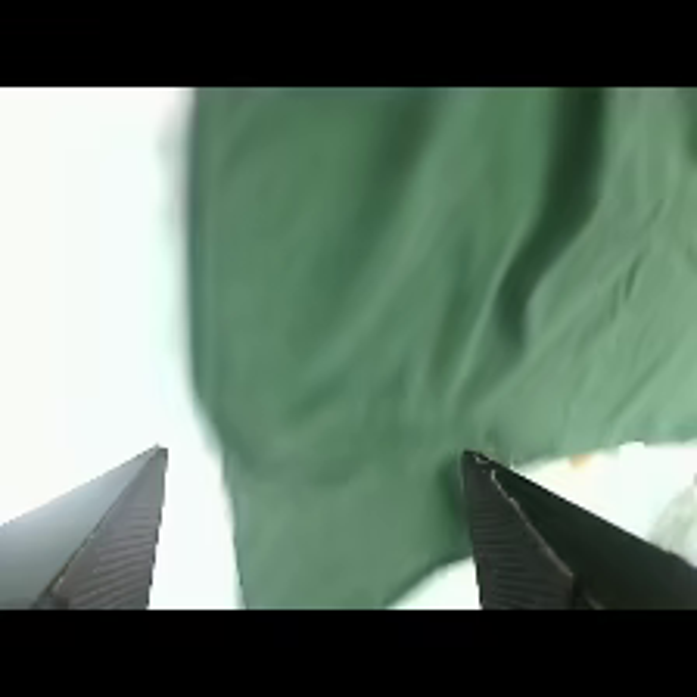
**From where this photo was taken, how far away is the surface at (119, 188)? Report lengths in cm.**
It's 21.6cm away.

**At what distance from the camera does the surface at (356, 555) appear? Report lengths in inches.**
Roughly 15.9in from the viewpoint.

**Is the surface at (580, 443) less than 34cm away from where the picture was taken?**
no

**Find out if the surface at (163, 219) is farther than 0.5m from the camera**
no

